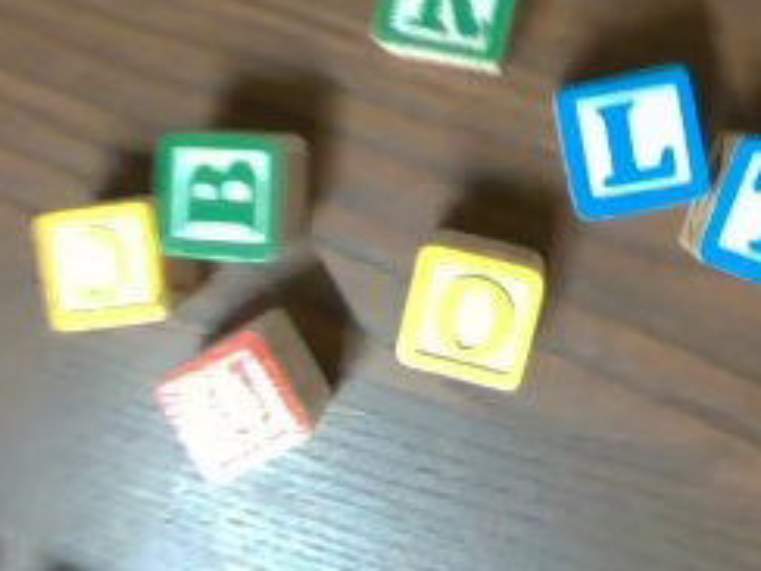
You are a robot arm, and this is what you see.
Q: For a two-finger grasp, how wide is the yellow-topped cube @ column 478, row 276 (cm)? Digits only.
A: 3.0
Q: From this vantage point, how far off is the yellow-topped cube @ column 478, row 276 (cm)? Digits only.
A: 23.7
